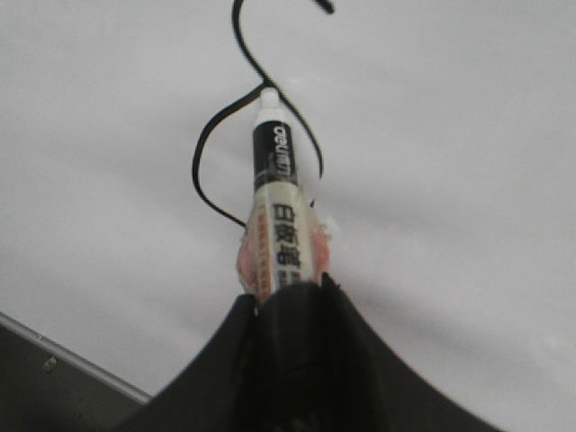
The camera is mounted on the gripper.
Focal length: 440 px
Prompt: Distance of the surface at (301, 55) from camera < 6.9 cm? (yes/no)
Response: no

Prompt: From the camera, how far is the surface at (263, 278)?
Response: 11.9 cm

Prompt: Can you tell if the surface at (472, 203) is more than 10 cm away from the camera? (yes/no)
Response: yes

Prompt: So how far is the surface at (263, 278) from the surface at (315, 160)?
Response: 8.1 cm

